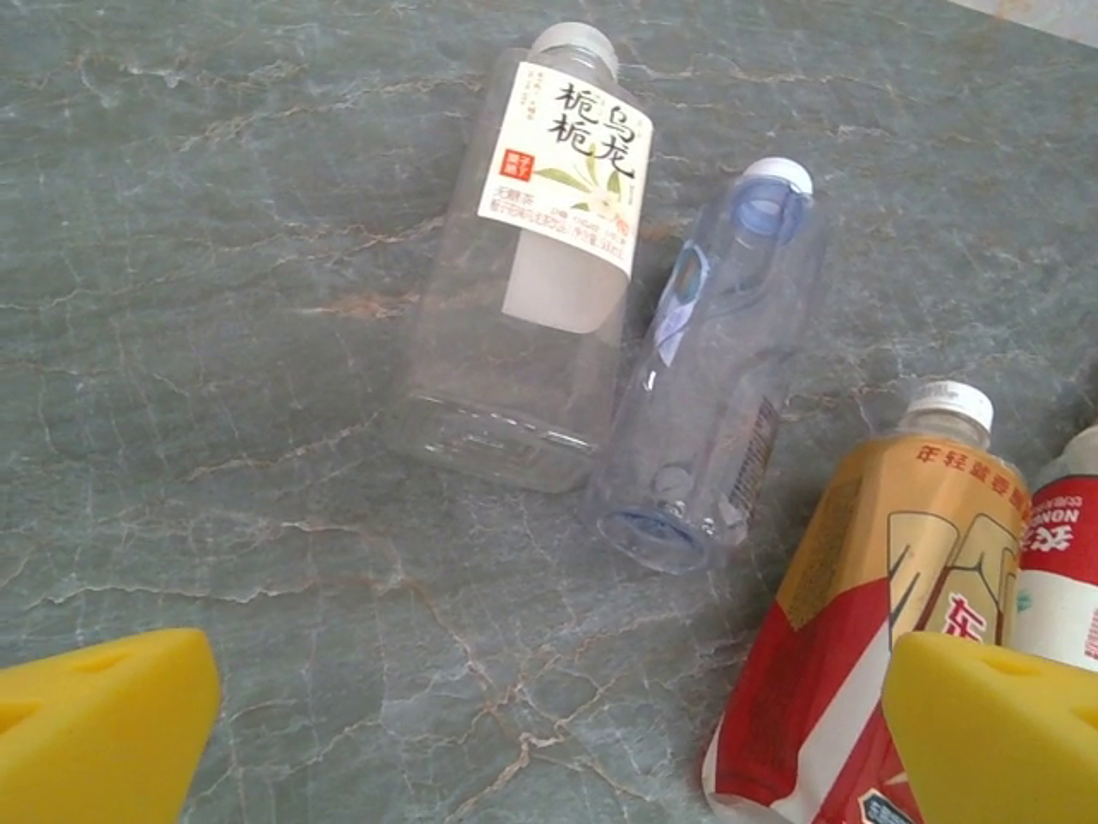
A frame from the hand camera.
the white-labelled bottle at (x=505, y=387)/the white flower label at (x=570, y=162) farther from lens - The white flower label.
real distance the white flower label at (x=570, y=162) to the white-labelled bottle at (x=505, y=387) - 9.2 centimetres.
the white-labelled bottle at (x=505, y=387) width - 6.5 centimetres.
